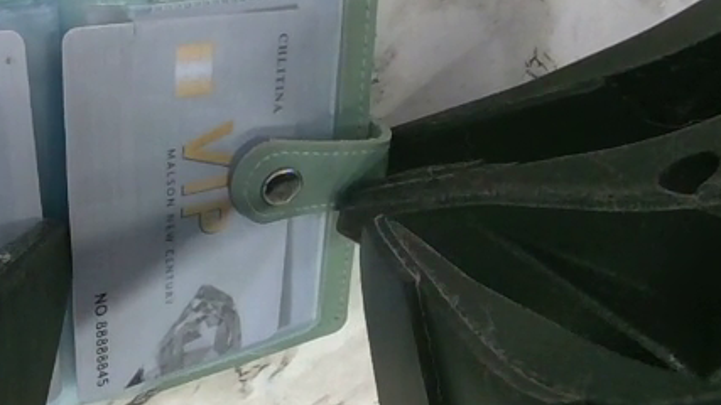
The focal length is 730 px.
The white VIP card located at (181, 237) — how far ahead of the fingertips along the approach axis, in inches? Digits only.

0.3

